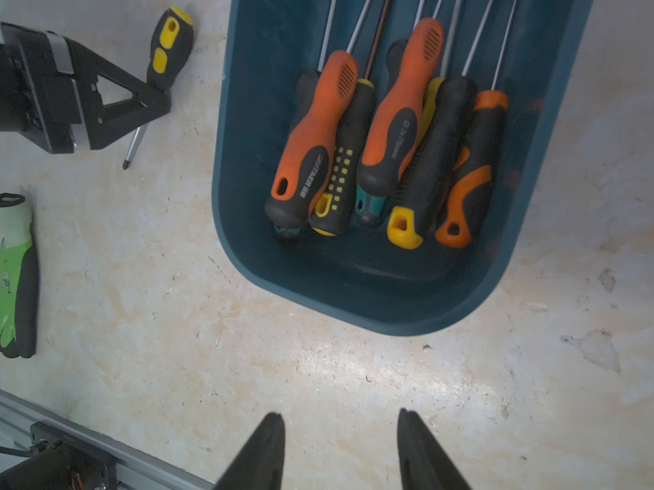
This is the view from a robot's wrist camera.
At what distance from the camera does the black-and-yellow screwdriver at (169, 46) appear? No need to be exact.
25cm.
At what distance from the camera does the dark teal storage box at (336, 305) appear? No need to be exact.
14cm.
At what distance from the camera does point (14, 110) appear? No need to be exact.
20cm.
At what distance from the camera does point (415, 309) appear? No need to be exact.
14cm.
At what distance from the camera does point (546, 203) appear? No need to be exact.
15cm.
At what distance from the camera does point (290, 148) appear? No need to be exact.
16cm.
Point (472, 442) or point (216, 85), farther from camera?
Point (216, 85).
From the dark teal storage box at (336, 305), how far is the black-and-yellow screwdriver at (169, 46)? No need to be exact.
25cm.
